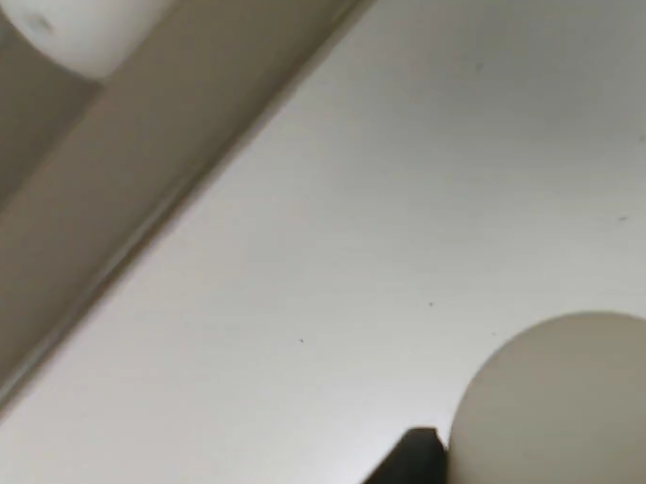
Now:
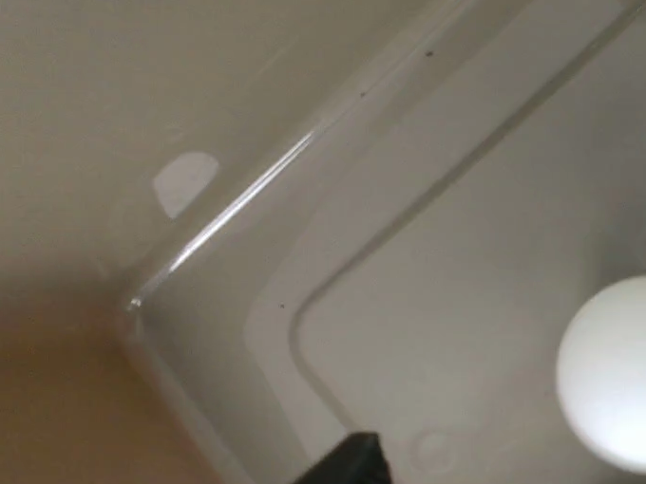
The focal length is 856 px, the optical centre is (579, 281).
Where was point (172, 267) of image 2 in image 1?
out of view
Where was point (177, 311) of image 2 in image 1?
out of view
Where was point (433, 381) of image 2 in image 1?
out of view
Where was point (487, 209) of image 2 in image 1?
out of view
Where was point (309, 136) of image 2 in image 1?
out of view
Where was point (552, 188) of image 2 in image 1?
out of view
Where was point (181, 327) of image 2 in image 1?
out of view
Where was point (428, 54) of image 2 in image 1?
out of view
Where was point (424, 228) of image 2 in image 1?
out of view
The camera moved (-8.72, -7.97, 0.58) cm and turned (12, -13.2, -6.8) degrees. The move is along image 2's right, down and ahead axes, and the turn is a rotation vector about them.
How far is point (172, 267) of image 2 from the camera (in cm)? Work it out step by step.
In image 1: out of view, so can't triangulate
Depth ≈ 22.0 cm
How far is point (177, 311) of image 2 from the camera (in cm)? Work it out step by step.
In image 1: out of view, so can't triangulate
Depth ≈ 21.9 cm
